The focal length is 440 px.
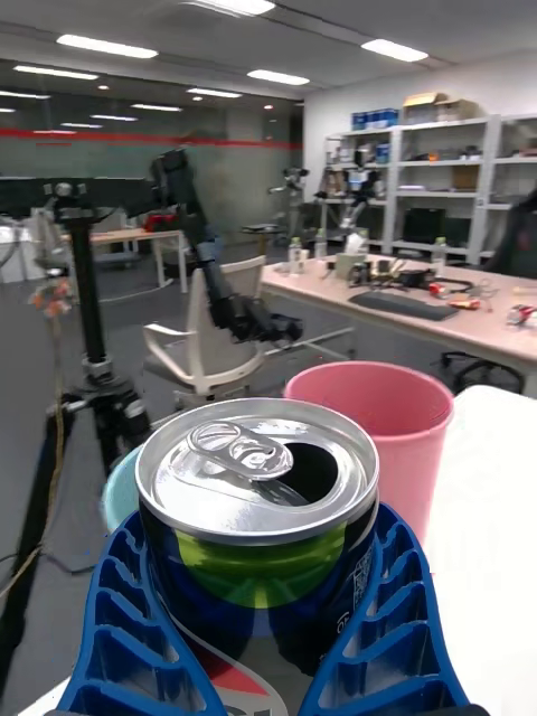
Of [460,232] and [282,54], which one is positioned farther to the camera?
[460,232]

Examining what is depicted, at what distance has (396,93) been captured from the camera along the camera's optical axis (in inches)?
269.99

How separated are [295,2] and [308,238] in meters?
3.77

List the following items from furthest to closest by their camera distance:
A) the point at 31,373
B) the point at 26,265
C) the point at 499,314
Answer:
1. the point at 26,265
2. the point at 31,373
3. the point at 499,314

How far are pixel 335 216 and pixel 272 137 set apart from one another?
1.85 meters

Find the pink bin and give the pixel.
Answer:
[374, 431]

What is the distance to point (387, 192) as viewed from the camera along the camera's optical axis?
7198 millimetres

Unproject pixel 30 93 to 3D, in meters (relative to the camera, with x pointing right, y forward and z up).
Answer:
(-3.114, 5.749, 3.538)

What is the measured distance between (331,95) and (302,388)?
8536 millimetres

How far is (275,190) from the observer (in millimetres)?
7996

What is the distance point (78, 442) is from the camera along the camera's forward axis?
229.4cm

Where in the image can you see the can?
(261, 526)

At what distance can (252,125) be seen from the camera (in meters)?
7.50

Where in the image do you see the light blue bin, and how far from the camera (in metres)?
(118,493), 0.309 metres

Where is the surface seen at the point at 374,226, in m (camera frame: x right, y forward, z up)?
(1.886, 7.645, 2.342)

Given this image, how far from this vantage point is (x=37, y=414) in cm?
253.6

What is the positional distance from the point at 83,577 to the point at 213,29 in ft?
19.35

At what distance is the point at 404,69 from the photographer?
6.54 metres

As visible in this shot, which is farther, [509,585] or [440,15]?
[440,15]

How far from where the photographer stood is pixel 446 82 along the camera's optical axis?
635.4 cm
